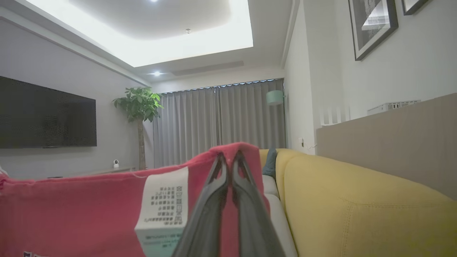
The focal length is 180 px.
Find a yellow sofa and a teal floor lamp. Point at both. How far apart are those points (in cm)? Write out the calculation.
Yellow sofa: pixel (357, 207), depth ≈ 38.6 cm
Teal floor lamp: pixel (275, 97), depth ≈ 307.7 cm
Offset in the image plane ≈ 108.0 cm
Depth offset = 307.7 - 38.6 = 269.1 cm
Straight-line distance = √(offset in the image plane² + depth offset²) = √(108.0² + 269.1²) = 290.0 cm
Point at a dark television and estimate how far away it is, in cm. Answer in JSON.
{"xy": [46, 114], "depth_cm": 201.7}
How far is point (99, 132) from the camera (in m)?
2.833
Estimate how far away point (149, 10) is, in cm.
226.6
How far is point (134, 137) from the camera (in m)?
3.601
